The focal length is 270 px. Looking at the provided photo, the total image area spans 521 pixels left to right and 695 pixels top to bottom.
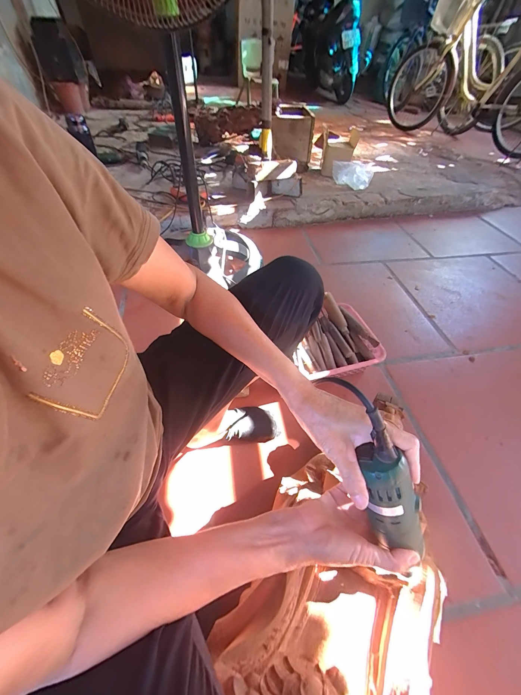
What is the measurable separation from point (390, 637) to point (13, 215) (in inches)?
22.11

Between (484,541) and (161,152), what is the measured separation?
8.245ft

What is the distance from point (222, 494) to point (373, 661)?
0.320 meters

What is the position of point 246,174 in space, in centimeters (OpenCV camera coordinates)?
(-6.9, -88.1, 137.8)

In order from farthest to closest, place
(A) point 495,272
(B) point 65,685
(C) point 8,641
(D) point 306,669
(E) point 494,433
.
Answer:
(A) point 495,272 → (E) point 494,433 → (D) point 306,669 → (B) point 65,685 → (C) point 8,641

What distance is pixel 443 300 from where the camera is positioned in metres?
1.013

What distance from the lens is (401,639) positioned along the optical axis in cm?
33.2

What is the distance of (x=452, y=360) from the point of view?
0.828 m

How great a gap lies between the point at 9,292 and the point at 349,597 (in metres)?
0.500

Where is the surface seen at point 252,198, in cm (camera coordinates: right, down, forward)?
(-3.9, -72.1, 131.2)

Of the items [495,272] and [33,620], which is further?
[495,272]

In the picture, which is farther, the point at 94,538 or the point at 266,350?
the point at 266,350

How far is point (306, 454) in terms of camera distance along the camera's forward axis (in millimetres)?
615

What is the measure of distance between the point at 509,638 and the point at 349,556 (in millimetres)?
442

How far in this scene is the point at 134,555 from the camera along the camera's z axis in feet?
0.861

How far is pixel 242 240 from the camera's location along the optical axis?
1.132 meters

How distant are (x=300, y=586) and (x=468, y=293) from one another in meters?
1.147

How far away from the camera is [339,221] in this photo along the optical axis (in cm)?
139.5

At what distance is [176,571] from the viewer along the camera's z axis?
0.843 ft

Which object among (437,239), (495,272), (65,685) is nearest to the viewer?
(65,685)

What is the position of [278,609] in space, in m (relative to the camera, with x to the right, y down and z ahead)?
(0.022, 0.329, 0.339)

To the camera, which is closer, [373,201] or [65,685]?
[65,685]

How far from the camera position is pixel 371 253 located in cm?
118.9
